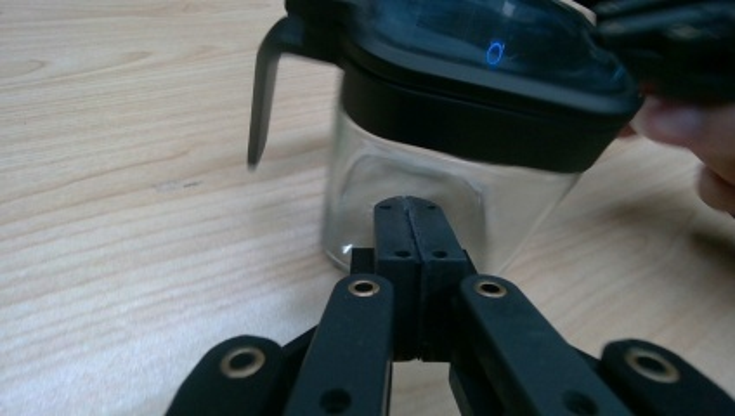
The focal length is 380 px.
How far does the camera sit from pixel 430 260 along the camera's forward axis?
3.16 inches

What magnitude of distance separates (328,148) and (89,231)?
106 mm

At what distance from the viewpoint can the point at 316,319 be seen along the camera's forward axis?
0.131 meters

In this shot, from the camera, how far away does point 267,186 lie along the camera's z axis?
16.8 centimetres

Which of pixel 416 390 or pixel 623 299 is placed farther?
pixel 623 299

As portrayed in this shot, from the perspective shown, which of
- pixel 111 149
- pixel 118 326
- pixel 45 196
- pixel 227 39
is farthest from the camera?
pixel 227 39

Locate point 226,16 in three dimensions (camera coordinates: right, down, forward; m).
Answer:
(-0.102, -0.138, 0.269)

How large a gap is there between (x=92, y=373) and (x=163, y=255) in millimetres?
42

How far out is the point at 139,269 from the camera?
0.132 metres

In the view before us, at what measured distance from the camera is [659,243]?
18.5 centimetres

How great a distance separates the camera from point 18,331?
113 mm

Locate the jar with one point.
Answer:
(434, 186)

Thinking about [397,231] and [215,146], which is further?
[215,146]

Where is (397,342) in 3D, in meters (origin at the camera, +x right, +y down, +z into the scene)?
(0.007, 0.029, 0.083)

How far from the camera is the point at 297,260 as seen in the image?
0.477 feet

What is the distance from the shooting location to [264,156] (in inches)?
7.10

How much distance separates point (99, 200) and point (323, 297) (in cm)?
9.8

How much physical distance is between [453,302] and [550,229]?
12.1cm

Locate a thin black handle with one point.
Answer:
(260, 96)
